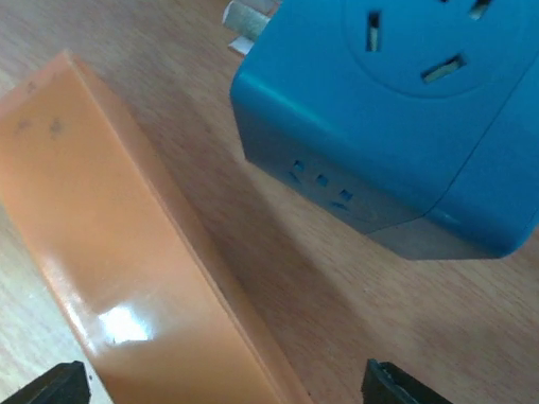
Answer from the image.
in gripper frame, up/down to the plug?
Just 6.1 centimeters up.
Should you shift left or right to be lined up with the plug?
Right.
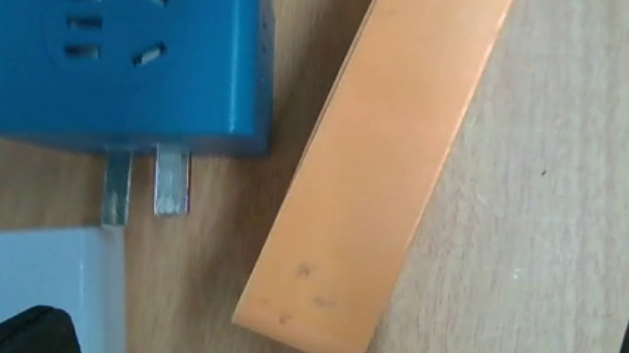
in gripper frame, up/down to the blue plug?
Just 3.6 centimeters up.
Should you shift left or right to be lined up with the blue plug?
Left.
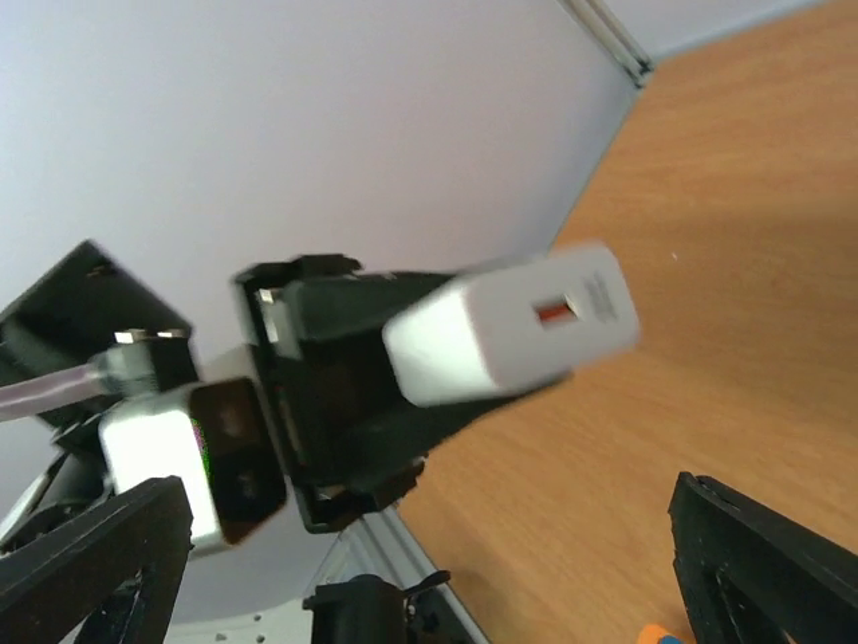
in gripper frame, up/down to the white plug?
Just 1.7 centimeters up.
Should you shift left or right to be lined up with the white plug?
Right.
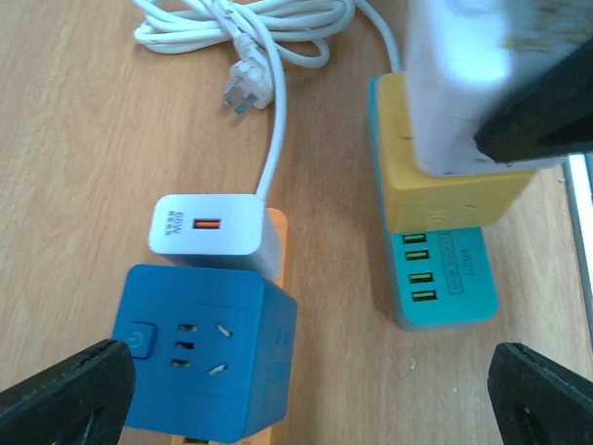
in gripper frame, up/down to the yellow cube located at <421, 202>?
Just 0.9 centimeters up.
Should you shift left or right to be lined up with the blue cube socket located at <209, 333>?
Left.
